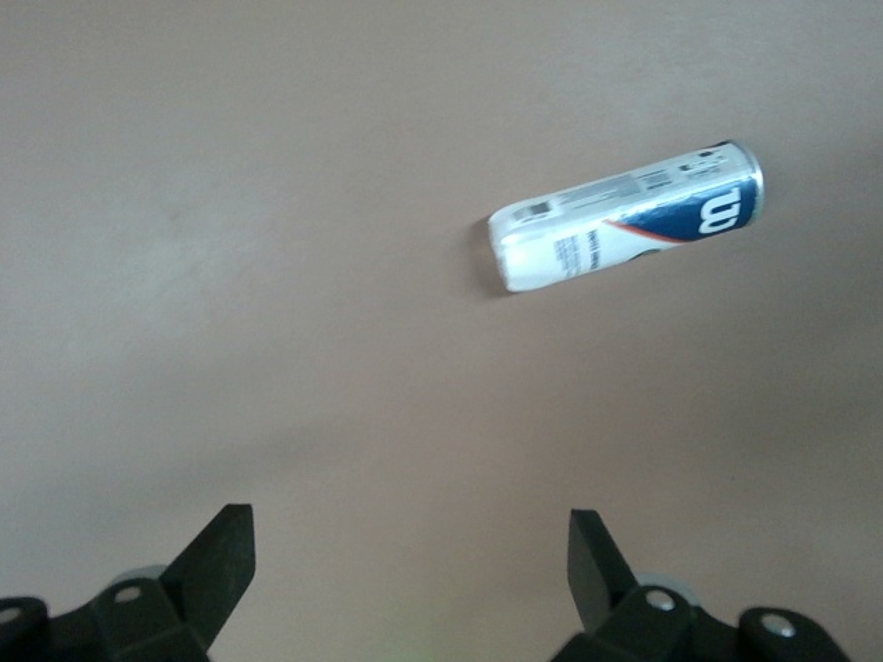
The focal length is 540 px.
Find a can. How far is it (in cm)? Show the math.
Position in the image: (627, 217)
Edge pixels: (494, 256), (762, 174)
Size in pixels = √((762 - 494)² + (256 - 174)²) = 280 px
True size ≈ 21.9 cm
Distance from the camera = focal length × true size / size in pixels = 540 × 21.9 / 280 = 42.2 cm
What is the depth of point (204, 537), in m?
0.128
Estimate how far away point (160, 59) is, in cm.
45.3
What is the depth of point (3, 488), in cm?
54.5
